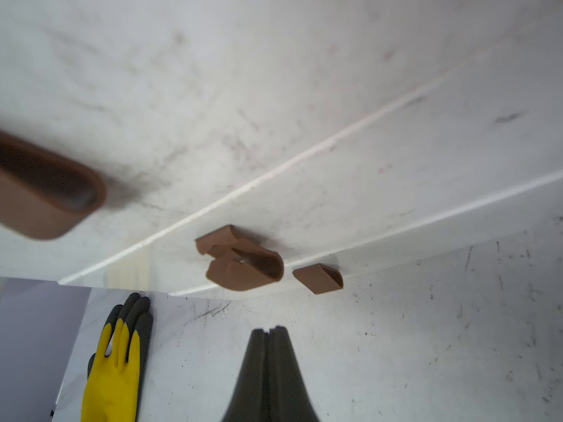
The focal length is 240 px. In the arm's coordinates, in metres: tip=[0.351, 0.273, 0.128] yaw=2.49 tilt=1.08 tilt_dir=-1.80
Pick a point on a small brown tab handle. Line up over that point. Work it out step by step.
Small brown tab handle: at (246, 266)
Spot straight below the gripper: (359, 340)
Error right in the image ≈ -0.011 m
Error up in the image ≈ 0.029 m
Image right, in the arm's axes = (cos(yaw), sin(yaw)) = (cos(2.49), sin(2.49)) = (-0.795, 0.606)
Image up, in the arm's axes = (-sin(yaw), cos(yaw)) = (-0.606, -0.795)
Move = error right · image right + error up · image up = -0.011 · (-0.795, 0.606) + 0.029 · (-0.606, -0.795) = (-0.009, -0.030) m
New position = tip + move = (0.351, 0.273) + (-0.009, -0.030) = (0.342, 0.243) m
Distance to move = √((-0.009)² + (-0.030)²) = 0.031 m
Lined up before the move (within 0.02 m)? 0.031 ≥ 0.02, so no
